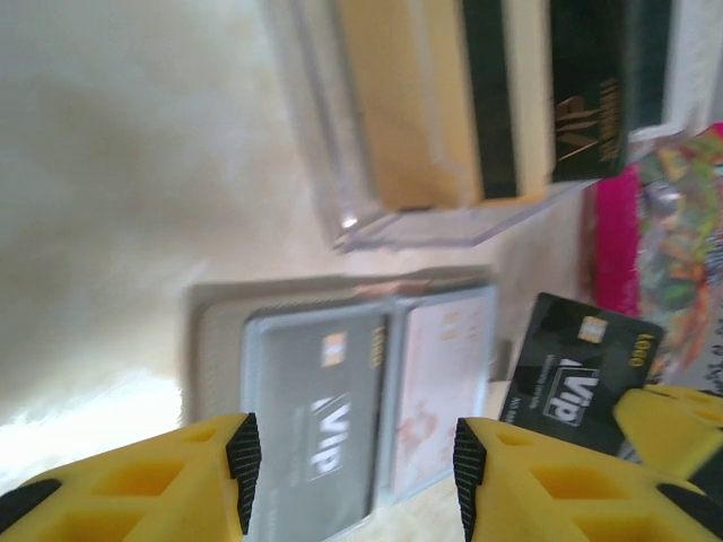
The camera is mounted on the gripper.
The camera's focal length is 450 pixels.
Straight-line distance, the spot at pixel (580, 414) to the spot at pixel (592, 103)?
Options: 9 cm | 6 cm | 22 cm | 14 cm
14 cm
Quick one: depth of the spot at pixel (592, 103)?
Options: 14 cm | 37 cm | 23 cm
14 cm
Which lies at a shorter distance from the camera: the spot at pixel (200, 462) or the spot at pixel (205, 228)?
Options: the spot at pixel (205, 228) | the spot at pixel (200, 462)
the spot at pixel (200, 462)
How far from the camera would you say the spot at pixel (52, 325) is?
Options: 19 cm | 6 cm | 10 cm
10 cm
